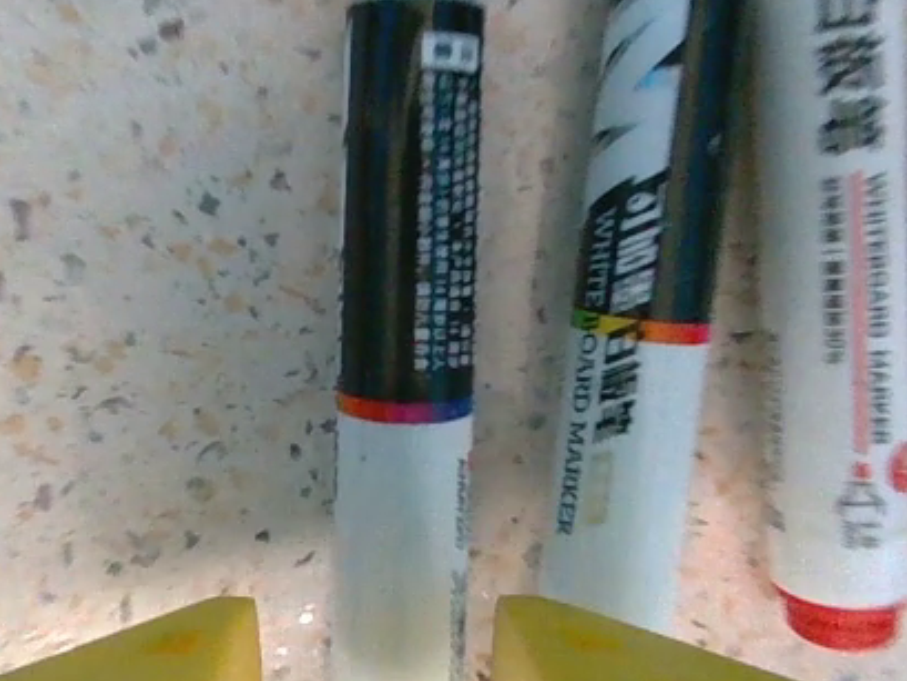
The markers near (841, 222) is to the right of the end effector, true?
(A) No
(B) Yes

(B) Yes

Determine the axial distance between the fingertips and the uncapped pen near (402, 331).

0.5 in.

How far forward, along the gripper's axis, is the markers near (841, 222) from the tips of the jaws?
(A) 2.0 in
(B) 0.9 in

(B) 0.9 in

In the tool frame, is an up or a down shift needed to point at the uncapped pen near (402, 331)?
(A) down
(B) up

(B) up

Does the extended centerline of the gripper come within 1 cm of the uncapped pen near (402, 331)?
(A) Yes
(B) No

(B) No

